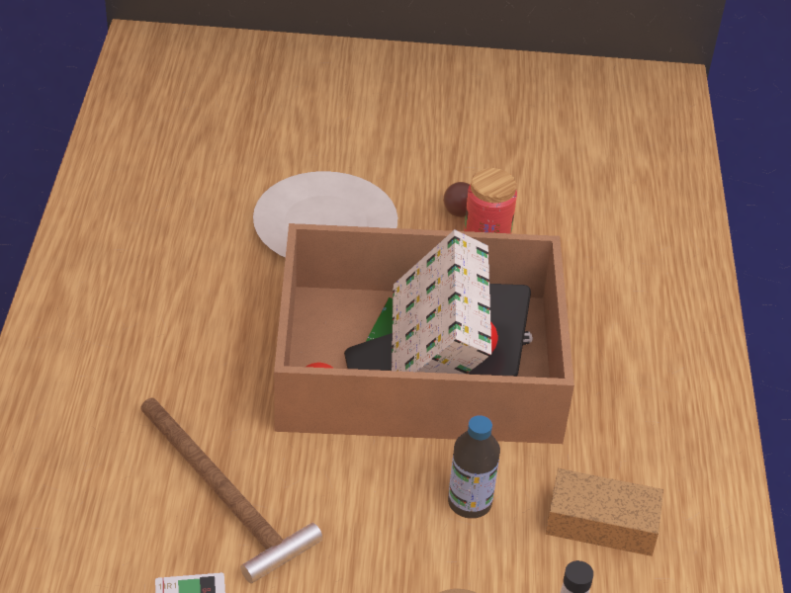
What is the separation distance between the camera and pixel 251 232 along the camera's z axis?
2371mm

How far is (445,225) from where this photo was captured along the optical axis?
240.6 centimetres

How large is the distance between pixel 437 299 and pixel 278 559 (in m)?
0.42

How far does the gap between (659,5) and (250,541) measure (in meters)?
1.30

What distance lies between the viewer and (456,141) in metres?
2.56

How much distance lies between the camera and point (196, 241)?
234.9cm

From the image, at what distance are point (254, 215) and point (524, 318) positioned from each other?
0.48 m

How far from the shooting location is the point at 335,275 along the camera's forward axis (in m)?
2.27

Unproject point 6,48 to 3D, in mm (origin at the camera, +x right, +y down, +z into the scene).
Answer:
(-995, -633, 3843)

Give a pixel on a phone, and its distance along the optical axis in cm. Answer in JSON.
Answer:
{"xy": [506, 328], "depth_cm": 218.7}

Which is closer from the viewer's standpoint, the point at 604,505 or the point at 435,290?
the point at 604,505

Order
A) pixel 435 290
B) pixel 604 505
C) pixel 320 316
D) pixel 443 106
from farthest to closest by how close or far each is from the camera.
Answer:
pixel 443 106
pixel 320 316
pixel 435 290
pixel 604 505

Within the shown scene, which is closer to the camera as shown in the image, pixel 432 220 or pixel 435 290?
pixel 435 290

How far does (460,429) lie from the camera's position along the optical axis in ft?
6.79

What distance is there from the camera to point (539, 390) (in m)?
2.01

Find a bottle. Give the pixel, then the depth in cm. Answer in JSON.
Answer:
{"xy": [474, 469], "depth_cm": 191.7}

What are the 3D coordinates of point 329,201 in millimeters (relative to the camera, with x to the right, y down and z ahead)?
(-106, -154, 2429)

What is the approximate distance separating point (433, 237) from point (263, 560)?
0.57 metres

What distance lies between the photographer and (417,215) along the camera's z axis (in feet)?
7.94
